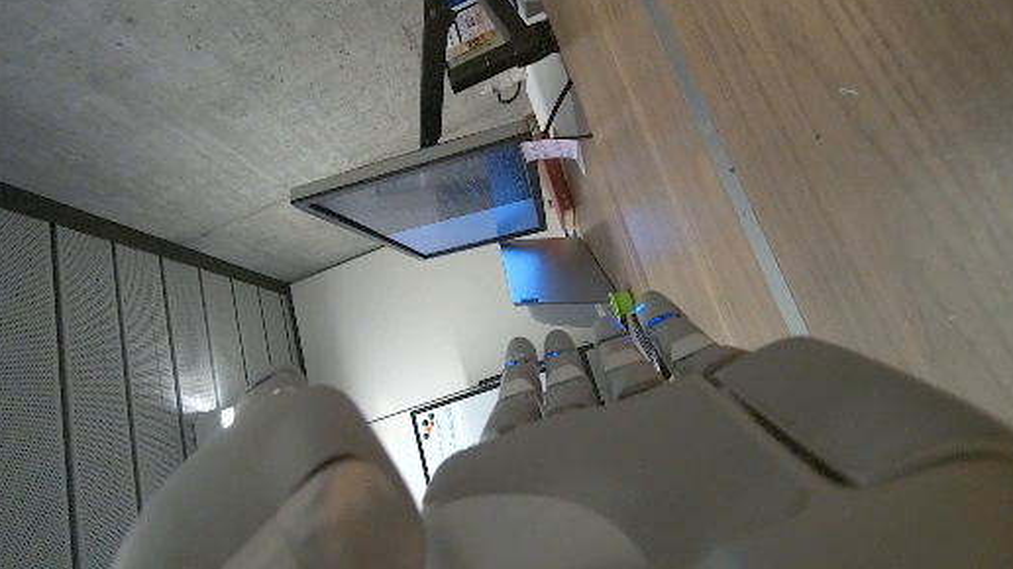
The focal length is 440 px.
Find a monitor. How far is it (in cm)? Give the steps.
Pixel: (446, 199)
Edge pixels: (345, 227), (536, 174)
Span in the image = √((536 - 345)² + (227 - 174)²) = 198 px
Actual span ≈ 35.2 cm
Depth = focal length · actual span / span in the image = 440 · 35.2 / 198 = 78.2 cm
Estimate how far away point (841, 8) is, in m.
0.154
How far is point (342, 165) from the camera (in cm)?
177.0
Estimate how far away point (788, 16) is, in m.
0.178
